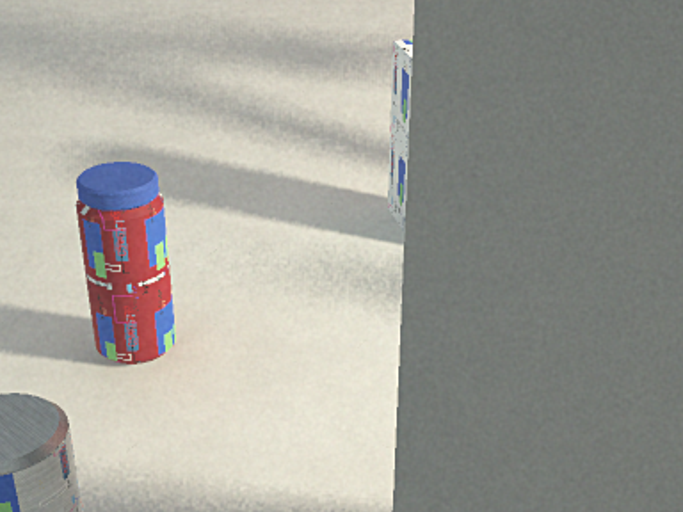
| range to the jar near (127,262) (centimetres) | 74 |
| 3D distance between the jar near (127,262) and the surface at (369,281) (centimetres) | 24 |
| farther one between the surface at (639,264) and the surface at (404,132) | surface at (404,132) |
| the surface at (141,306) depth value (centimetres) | 76 |
